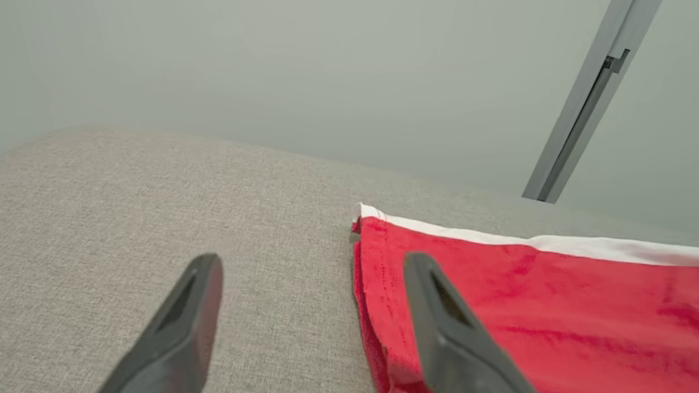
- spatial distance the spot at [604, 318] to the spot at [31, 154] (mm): 451
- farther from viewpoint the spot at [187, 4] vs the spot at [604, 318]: spot at [187, 4]
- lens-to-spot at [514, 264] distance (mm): 300
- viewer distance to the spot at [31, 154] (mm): 379
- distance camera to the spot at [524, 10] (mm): 659
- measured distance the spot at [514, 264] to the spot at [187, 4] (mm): 573
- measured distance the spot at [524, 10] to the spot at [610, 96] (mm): 198
